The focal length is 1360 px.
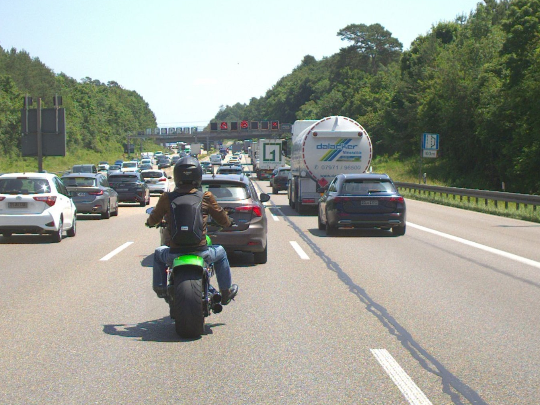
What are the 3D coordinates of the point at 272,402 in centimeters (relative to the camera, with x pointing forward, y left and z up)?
(911, -2, -132)

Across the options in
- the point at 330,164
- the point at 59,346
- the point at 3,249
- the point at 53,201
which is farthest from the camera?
the point at 330,164

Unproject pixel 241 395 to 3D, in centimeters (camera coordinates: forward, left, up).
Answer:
(939, 20, -132)

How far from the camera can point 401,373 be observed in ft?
33.8

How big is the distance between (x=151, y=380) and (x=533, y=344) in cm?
397

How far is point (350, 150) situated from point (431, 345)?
33789 mm

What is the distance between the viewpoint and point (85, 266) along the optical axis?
2151cm

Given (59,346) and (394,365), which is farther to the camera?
(59,346)

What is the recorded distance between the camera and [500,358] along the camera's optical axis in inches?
440

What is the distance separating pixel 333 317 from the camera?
1425cm

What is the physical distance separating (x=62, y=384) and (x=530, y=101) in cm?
7129

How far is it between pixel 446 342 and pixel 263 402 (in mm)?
3671

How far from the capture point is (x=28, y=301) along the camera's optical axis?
15.8 meters

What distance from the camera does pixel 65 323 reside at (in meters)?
13.6

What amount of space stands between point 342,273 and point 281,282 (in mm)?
1750

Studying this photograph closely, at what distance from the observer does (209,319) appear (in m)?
11.9

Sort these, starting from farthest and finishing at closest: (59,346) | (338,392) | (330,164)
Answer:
1. (330,164)
2. (59,346)
3. (338,392)

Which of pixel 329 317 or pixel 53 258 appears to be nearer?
pixel 329 317

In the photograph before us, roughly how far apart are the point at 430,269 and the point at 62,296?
677cm

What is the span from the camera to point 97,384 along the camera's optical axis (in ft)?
31.9

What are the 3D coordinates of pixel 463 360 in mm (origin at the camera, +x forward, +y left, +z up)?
(11137, -1574, -1274)

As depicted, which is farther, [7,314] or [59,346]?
[7,314]

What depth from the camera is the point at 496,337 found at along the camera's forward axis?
1265cm
